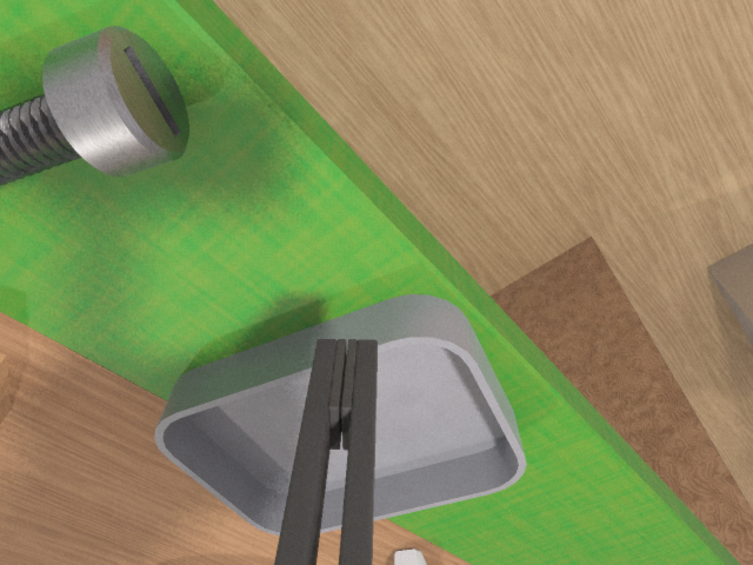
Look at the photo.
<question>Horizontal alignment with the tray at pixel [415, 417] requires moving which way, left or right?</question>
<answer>To bring the tool in line with the tray at pixel [415, 417], nudge it right.</answer>
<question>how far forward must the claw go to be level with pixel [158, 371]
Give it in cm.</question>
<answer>Projected onto the approach axis, the distance from the fingertips to pixel [158, 371] comes to 7.0 centimetres.</answer>
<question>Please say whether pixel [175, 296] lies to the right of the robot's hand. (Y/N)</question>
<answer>N</answer>
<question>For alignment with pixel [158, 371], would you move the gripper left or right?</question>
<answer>To reach pixel [158, 371], the hand has to go left.</answer>
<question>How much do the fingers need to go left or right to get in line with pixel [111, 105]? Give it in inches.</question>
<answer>Measured left/right from the fingertips, pixel [111, 105] sits 2.3 inches left.</answer>
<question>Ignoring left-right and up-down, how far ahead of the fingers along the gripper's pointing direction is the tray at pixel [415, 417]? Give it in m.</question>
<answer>Moving straight along its axis, the tool tip reaches the level of the tray at pixel [415, 417] after 0.072 metres.</answer>
